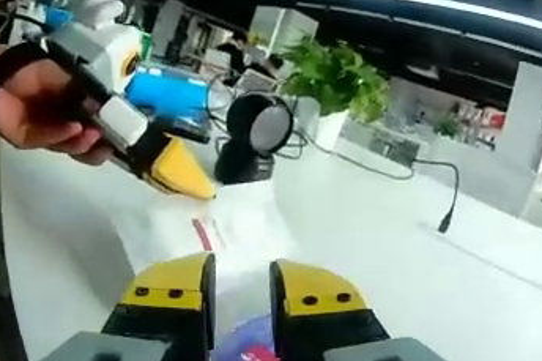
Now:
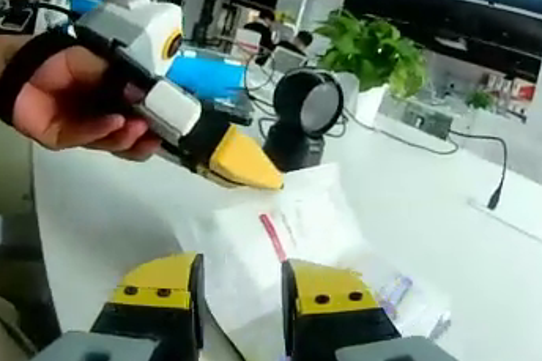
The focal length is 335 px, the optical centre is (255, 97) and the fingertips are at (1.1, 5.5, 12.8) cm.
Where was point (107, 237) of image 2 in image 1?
[63, 234]
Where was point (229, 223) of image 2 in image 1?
[165, 225]
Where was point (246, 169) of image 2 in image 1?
[183, 179]
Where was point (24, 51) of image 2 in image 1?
[0, 59]
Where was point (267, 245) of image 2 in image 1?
[197, 246]
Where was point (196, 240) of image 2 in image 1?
[136, 239]
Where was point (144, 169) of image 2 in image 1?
[97, 172]
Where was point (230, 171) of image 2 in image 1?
[169, 179]
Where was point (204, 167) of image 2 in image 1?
[147, 175]
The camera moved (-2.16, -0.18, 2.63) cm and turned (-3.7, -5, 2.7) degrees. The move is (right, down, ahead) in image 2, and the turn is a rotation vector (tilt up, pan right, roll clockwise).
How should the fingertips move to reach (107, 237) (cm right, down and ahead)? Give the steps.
Same point in image 1: (63, 234)
Lens distortion: too large to triangulate
Depth: about 20.9 cm
Right of the camera: about -10.6 cm
Down from the camera: about 10.0 cm
Offset = (right, down, depth) - fingertips = (-10.6, 10.0, 20.9) - (1.1, 5.5, 12.8) = (-11.7, 4.5, 8.1) cm
Between the fingers? no
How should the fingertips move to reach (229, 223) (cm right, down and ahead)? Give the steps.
Same point in image 1: (165, 225)
Lens distortion: too large to triangulate
Depth: about 19.2 cm
Right of the camera: about -1.6 cm
Down from the camera: about 7.6 cm
Offset = (right, down, depth) - fingertips = (-1.6, 7.6, 19.2) - (1.1, 5.5, 12.8) = (-2.7, 2.1, 6.4) cm
Between the fingers? no
